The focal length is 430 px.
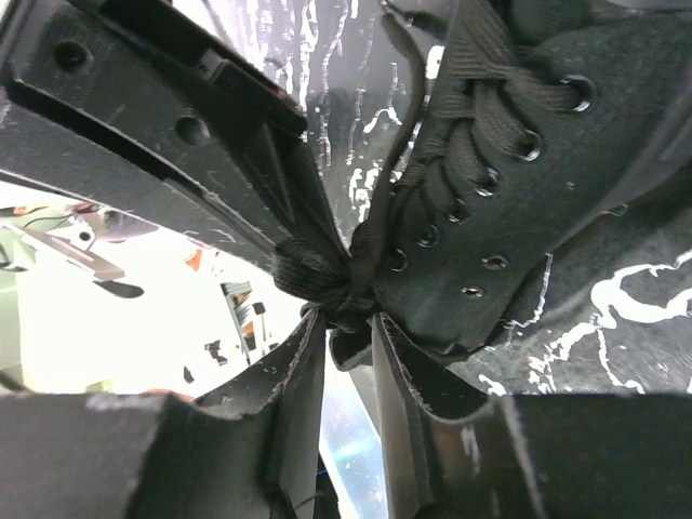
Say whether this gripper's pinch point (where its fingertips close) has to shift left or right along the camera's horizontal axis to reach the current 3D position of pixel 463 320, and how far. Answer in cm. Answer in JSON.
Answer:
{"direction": "right", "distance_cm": 4.9}

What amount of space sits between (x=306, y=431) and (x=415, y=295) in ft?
0.25

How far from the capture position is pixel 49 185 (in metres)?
0.12

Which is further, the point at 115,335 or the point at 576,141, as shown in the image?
the point at 115,335

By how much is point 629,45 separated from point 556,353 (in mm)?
137

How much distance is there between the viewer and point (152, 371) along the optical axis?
3.04m

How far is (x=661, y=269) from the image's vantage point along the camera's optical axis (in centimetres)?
13.4

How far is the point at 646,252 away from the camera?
0.14m

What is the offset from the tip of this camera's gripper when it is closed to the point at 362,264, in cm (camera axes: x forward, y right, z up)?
(0.2, 0.6, 1.9)

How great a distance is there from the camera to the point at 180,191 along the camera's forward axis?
13.2cm

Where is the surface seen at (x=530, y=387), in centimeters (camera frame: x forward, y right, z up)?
(20.9, 8.9, -6.1)

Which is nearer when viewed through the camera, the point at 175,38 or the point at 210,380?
the point at 175,38

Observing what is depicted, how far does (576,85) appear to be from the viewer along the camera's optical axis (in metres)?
0.09

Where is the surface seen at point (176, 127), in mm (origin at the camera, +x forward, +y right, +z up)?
(123, -51, 40)

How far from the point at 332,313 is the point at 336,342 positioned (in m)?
0.09

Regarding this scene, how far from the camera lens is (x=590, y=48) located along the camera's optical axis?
0.09 meters

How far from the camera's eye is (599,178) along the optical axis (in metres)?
0.11

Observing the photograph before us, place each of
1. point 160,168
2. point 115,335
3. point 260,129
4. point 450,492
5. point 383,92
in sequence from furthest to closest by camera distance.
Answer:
point 115,335 > point 383,92 > point 260,129 > point 160,168 > point 450,492

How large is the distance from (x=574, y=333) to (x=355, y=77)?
20.5 cm

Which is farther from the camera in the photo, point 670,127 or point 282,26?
point 282,26

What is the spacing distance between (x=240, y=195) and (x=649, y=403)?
0.390ft

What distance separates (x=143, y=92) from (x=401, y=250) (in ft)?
0.32

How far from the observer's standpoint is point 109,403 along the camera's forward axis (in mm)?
34

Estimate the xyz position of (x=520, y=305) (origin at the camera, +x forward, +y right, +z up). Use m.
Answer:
(0.198, 0.080, -0.019)

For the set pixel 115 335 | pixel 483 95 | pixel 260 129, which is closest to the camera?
pixel 483 95

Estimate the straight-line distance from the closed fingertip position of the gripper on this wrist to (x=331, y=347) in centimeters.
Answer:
9.2

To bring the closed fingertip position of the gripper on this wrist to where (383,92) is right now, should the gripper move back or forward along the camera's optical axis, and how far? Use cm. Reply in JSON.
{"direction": "forward", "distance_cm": 10.2}
